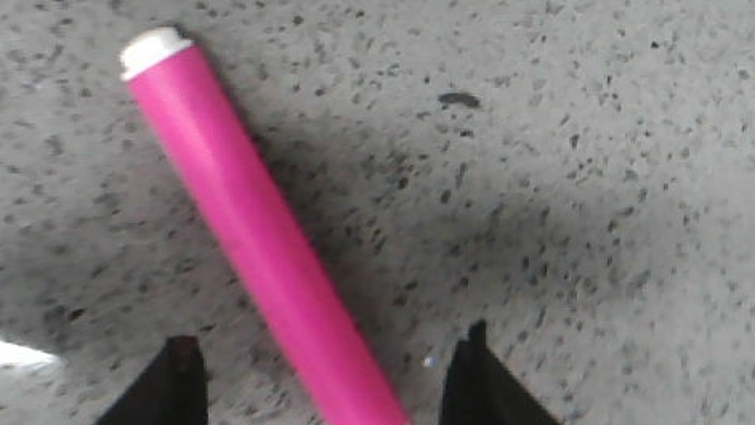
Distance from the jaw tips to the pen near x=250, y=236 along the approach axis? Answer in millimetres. The pen near x=250, y=236: 45 mm.
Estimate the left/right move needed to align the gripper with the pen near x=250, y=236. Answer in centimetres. 1.5 cm to the left, roughly.
